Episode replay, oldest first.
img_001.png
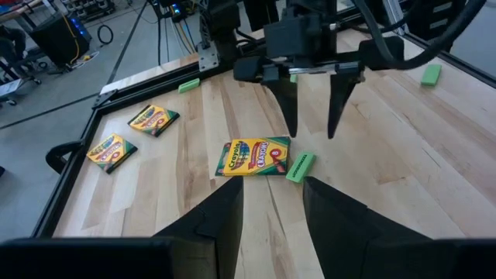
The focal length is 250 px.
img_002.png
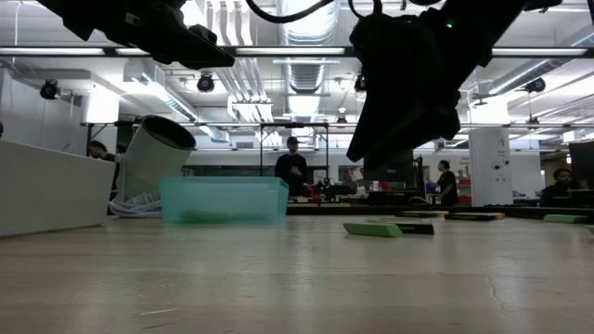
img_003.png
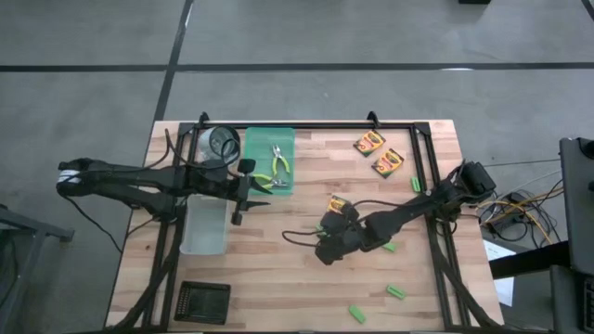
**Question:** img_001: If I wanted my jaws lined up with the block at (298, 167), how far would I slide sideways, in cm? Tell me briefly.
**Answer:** 5.7 centimeters right, more or less.

